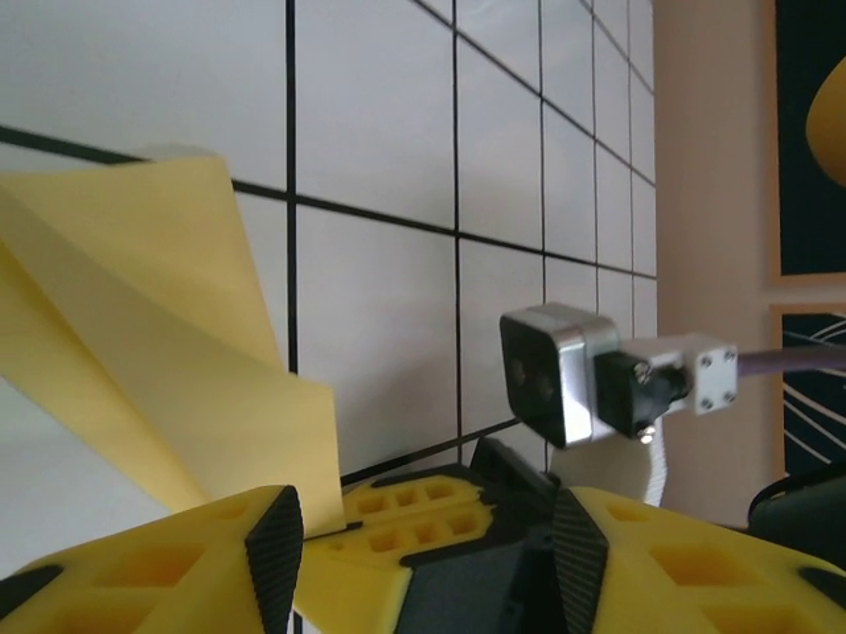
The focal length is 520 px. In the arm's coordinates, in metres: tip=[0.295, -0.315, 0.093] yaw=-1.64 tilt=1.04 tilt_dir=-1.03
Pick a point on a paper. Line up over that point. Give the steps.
Paper: pixel (134, 251)
Going straight down, the gripper lands at: (180, 455)
Offset right in the picture ~ -0.015 m
Offset up in the picture ~ 0.054 m
Picture right, in the arm's axes = (cos(yaw), sin(yaw)) = (cos(-1.64), sin(-1.64)) = (-0.069, -0.998)
Picture up, in the arm's axes = (-sin(yaw), cos(yaw)) = (0.998, -0.069)
Move = offset right * picture right + offset up * picture up = -0.015 * (-0.069, -0.998) + 0.054 * (0.998, -0.069) = (0.055, 0.011) m
Target = tip + move = (0.295, -0.315) + (0.055, 0.011) = (0.350, -0.304) m
Distance to move = sqrt(0.055**2 + 0.011**2) = 0.056 m
Already lined up (within 0.02 m)? 0.056 >= 0.02, so no
